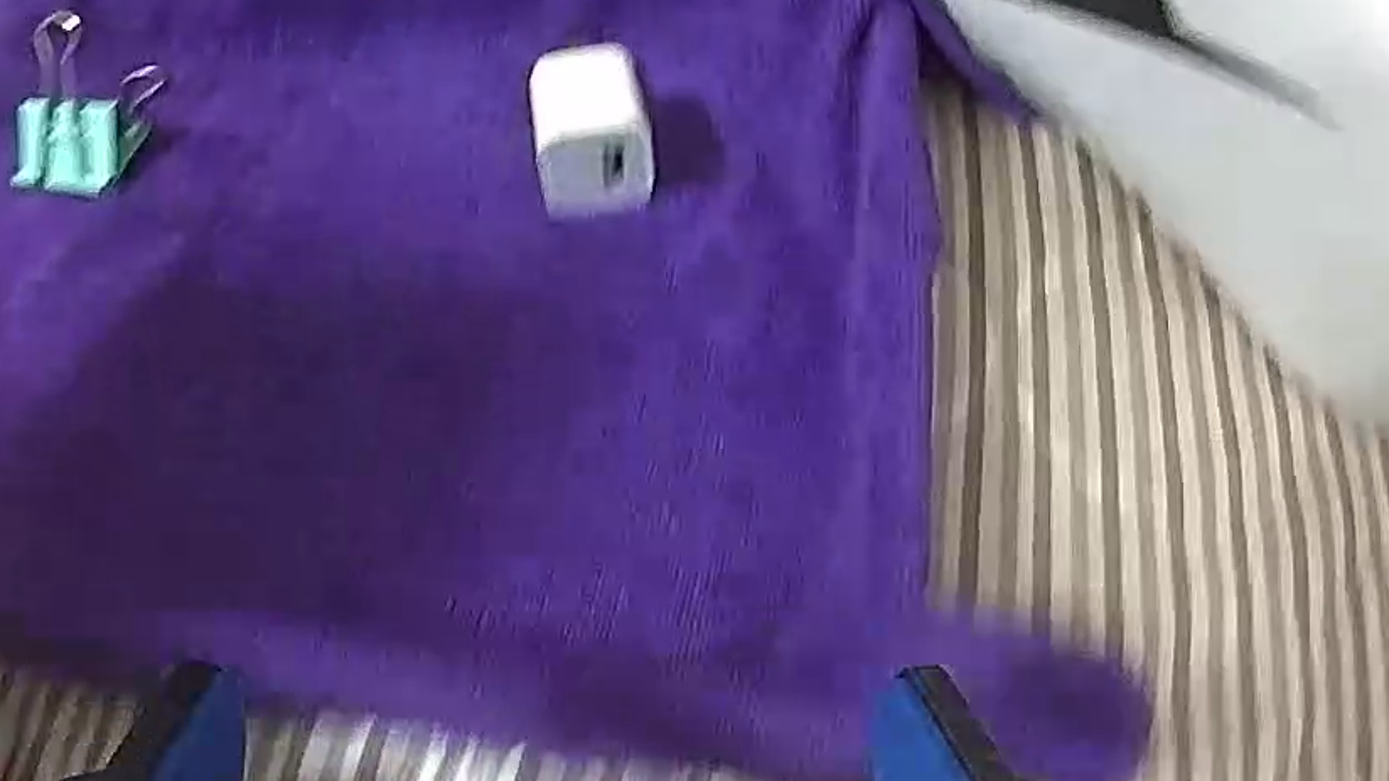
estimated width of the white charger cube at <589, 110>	2.6 cm
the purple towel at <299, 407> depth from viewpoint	23.6 cm
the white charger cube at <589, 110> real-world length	4.2 cm
